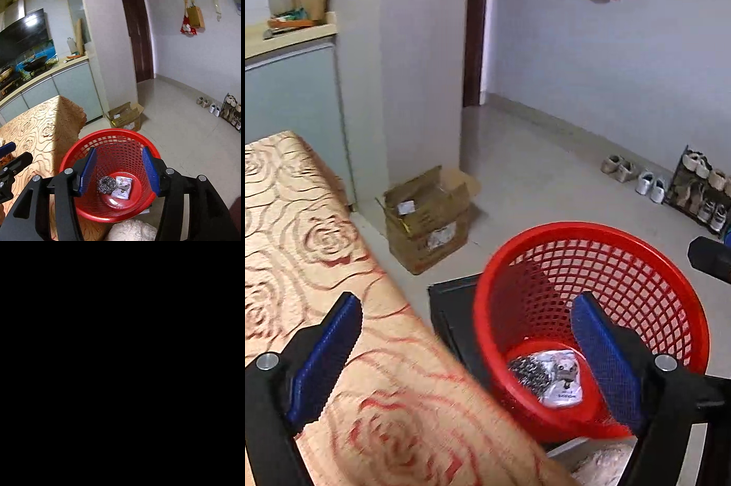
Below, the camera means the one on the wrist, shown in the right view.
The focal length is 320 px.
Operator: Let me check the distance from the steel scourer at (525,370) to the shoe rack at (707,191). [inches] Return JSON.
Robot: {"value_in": 60.5}
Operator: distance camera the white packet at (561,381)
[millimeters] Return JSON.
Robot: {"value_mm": 340}
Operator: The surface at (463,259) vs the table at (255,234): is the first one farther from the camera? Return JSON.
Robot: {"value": true}
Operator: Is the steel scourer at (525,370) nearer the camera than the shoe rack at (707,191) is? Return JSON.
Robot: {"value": true}
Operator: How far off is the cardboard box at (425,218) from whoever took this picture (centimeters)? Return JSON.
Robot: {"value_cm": 99.1}
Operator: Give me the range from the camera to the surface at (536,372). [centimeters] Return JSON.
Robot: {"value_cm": 34.4}
